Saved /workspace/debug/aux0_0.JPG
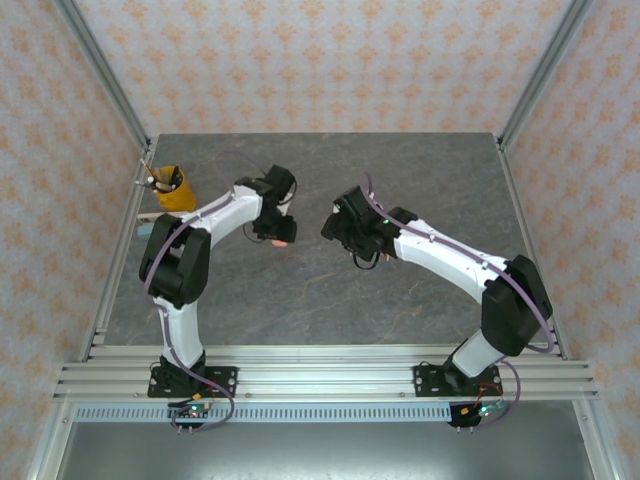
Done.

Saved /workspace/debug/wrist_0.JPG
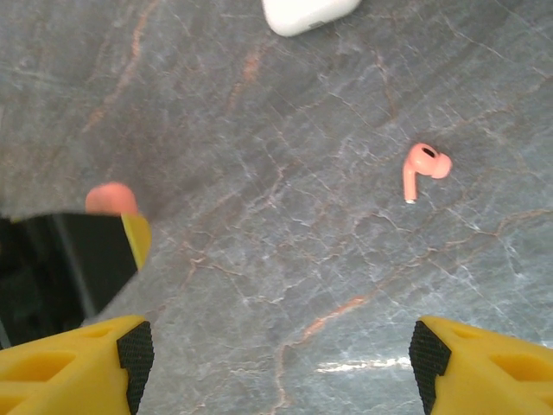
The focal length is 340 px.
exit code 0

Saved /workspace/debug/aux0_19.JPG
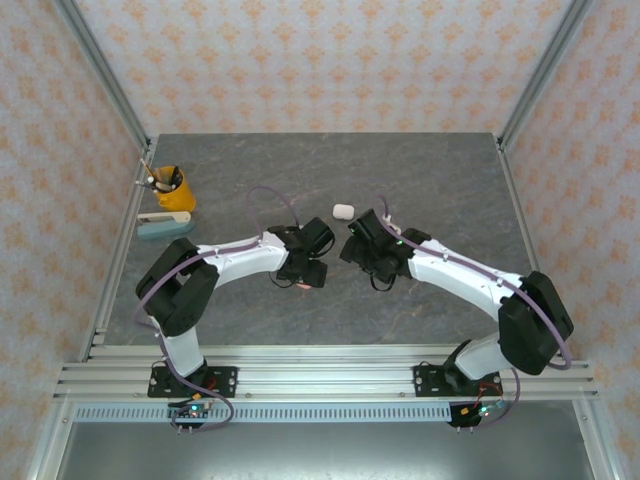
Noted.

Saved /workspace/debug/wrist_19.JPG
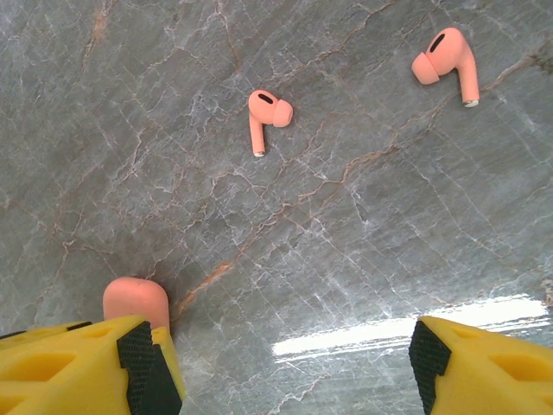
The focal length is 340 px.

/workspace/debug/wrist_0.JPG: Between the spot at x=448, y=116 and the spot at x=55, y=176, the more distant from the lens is the spot at x=55, y=176.
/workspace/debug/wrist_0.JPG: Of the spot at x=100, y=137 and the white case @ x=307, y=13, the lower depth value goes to the white case @ x=307, y=13.
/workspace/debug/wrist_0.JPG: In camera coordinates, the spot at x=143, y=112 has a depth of 11 inches.
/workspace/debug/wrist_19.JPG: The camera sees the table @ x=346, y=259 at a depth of 7 inches.
